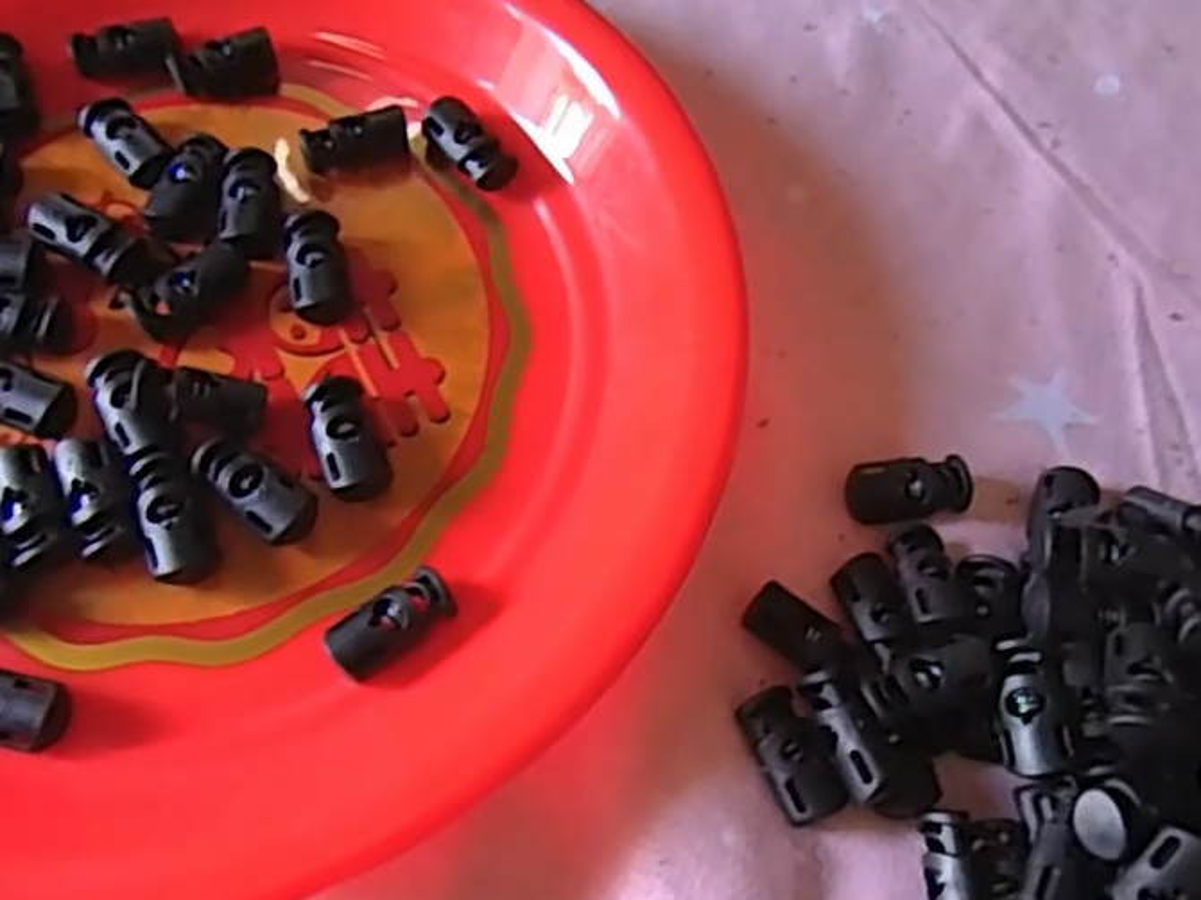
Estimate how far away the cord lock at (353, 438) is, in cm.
24.6
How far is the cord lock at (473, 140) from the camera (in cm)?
28.6
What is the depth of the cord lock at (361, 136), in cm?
28.3
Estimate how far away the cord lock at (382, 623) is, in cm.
23.0
